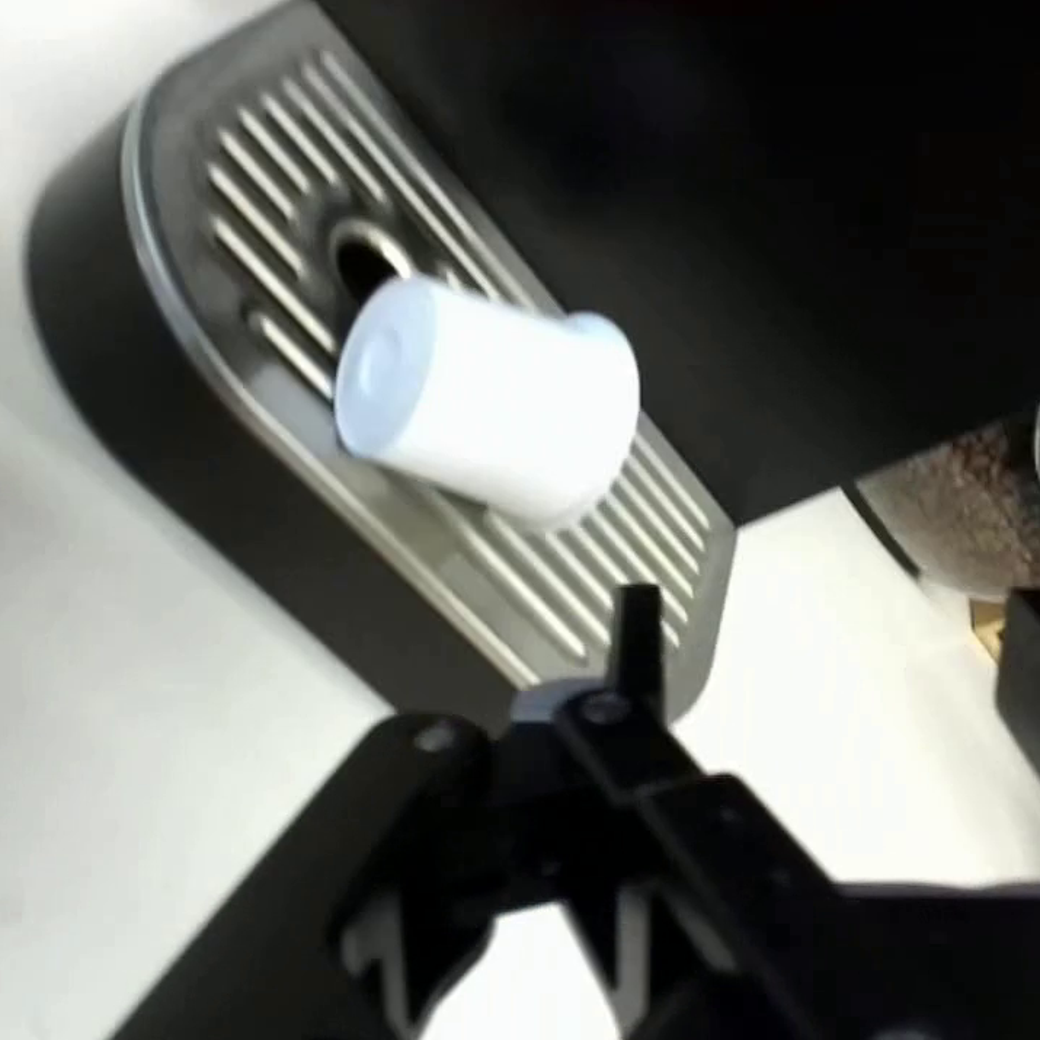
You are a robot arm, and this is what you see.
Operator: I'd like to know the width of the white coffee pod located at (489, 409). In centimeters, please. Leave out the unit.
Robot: 4.2
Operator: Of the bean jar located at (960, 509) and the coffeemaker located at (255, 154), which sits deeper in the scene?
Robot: bean jar
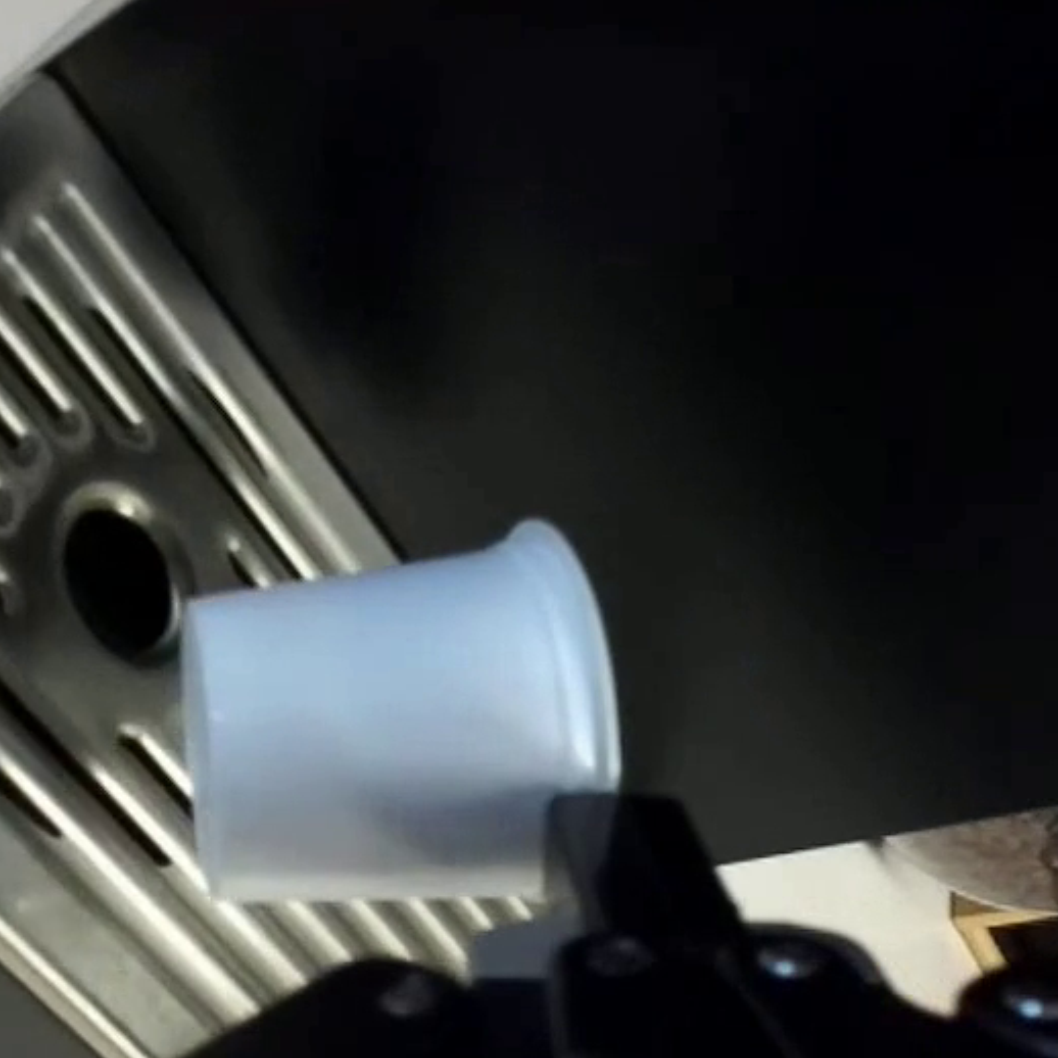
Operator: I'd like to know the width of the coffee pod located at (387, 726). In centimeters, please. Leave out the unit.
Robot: 5.0
